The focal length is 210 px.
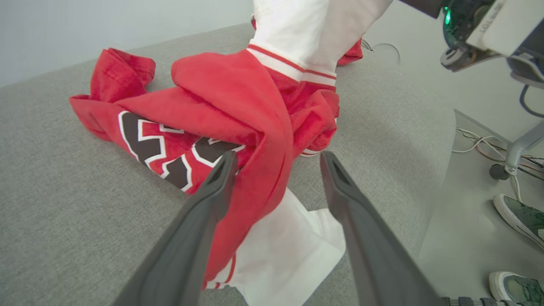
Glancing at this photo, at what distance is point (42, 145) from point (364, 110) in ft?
1.173

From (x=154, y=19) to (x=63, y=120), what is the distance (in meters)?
0.353

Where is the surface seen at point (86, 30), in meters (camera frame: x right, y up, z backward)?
(-0.343, 0.214, -0.367)

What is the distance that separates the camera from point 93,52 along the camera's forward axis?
1.292ft

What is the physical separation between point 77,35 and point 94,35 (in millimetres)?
26

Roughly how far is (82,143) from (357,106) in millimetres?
319

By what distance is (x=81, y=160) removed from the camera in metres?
0.168

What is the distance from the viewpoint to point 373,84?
0.357 m

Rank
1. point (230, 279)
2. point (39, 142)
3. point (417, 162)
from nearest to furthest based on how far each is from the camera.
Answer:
point (230, 279) → point (39, 142) → point (417, 162)

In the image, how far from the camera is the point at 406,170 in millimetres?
233

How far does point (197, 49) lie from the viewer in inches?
12.48

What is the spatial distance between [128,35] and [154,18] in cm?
6.7

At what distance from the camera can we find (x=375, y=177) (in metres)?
0.216

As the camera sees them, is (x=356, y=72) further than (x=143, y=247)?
Yes

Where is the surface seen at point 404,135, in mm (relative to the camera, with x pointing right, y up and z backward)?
(178, 14, -276)

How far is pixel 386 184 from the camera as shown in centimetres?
21.3

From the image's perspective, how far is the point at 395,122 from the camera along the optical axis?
293mm

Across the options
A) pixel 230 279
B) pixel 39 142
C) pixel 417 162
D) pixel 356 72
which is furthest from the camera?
pixel 356 72

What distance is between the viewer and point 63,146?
173 mm

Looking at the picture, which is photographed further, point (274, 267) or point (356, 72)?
point (356, 72)

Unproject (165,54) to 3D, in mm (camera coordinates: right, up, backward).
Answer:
(-154, 134, -300)

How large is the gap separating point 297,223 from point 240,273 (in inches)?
2.17

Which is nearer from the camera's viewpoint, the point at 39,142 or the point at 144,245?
the point at 144,245
